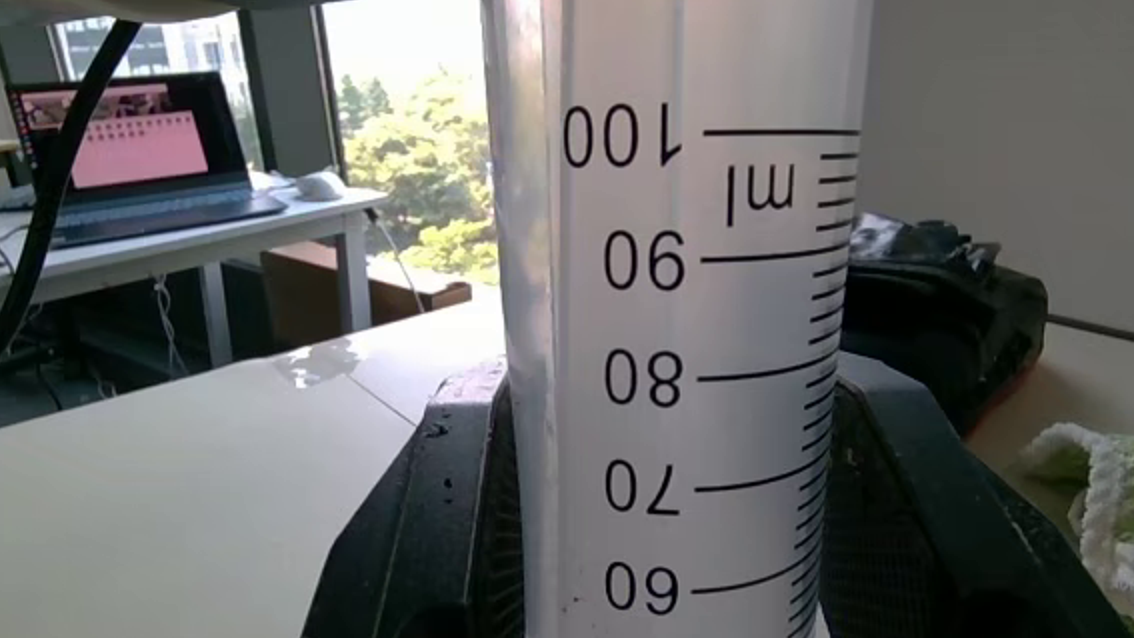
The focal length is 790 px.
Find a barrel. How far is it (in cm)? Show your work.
Pixel: (691, 365)
Edges: (509, 346), (839, 346)
Size in pixels = 839 − 509 = 330 px
True size ≈ 3.0 cm
Distance from the camera = focal length × true size ÷ size in pixels = 790 × 3.0 ÷ 330 = 7.2 cm
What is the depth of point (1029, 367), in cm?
48.9
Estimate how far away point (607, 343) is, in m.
0.067
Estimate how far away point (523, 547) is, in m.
0.083
